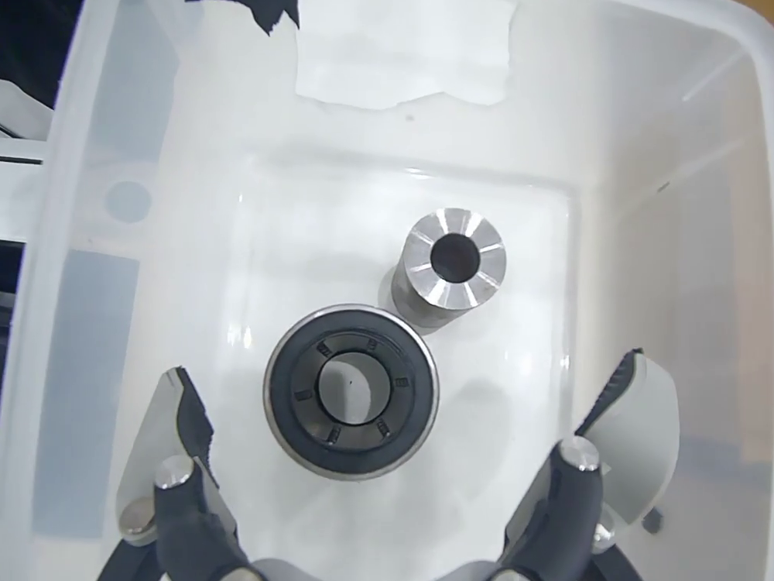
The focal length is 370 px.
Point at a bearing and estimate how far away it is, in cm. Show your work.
Location: (289, 393)
Edge pixels: (273, 354), (429, 432)
Apparent size = sqrt((429 - 273)^2 + (432 - 354)^2) = 174 px
Real size: about 5.0 cm
Depth = focal length * real size / apparent size = 370 * 5.0 / 174 = 10.6 cm
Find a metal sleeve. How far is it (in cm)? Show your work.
Location: (452, 267)
Edge pixels: (420, 219), (468, 310)
Apparent size = sqrt((468 - 420)^2 + (310 - 219)^2) = 103 px
Real size: about 3.8 cm
Depth = focal length * real size / apparent size = 370 * 3.8 / 103 = 13.7 cm
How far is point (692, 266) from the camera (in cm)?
12.1
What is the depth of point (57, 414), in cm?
8.3
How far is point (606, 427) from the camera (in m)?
0.086
